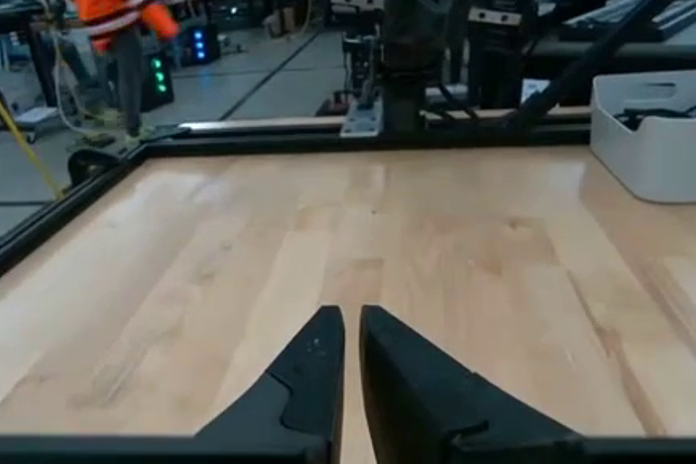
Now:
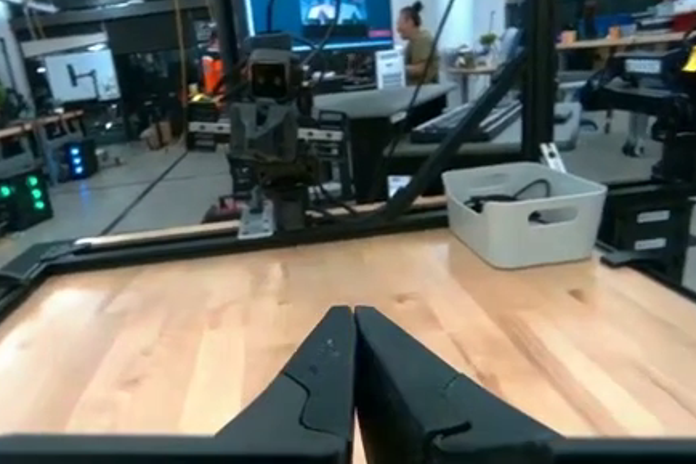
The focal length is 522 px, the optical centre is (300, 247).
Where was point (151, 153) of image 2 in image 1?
[272, 41]
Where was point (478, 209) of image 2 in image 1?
[633, 125]
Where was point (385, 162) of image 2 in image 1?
[522, 62]
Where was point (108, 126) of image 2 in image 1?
[233, 10]
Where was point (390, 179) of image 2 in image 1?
[525, 82]
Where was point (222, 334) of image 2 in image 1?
[306, 237]
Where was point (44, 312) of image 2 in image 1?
[138, 193]
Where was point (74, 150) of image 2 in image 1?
[198, 34]
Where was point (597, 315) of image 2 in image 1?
out of view
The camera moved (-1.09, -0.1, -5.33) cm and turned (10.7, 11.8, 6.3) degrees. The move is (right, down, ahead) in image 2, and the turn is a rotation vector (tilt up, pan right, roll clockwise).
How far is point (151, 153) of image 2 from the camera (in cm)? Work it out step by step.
Match in image 1: (272, 41)
Lens distortion: small
With the camera's turn undone = (272, 41) rotated by (-10.7, -11.8, -6.3) degrees = (149, 152)
Parallax in x = 149 - 151 = -2 px, too small to triangulate
Depth by eye ~ 573.3 cm
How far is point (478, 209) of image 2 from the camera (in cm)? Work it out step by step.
Match in image 1: (633, 125)
Lens distortion: small
With the camera's turn undone = (633, 125) rotated by (-10.7, -11.8, -6.3) degrees = (483, 206)
Parallax in x = 483 - 478 = 5 px, too small to triangulate
Depth by eye ~ 70.6 cm
